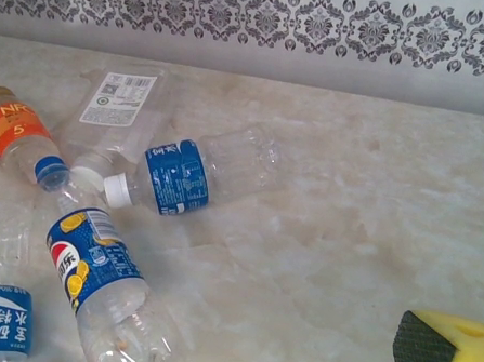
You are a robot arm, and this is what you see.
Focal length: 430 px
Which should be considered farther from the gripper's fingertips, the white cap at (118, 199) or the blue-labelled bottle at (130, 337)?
the white cap
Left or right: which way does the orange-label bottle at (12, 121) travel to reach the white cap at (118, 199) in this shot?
right
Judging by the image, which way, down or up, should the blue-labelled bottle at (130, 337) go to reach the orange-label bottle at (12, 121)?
up
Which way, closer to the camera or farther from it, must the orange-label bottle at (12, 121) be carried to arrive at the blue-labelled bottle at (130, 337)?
closer
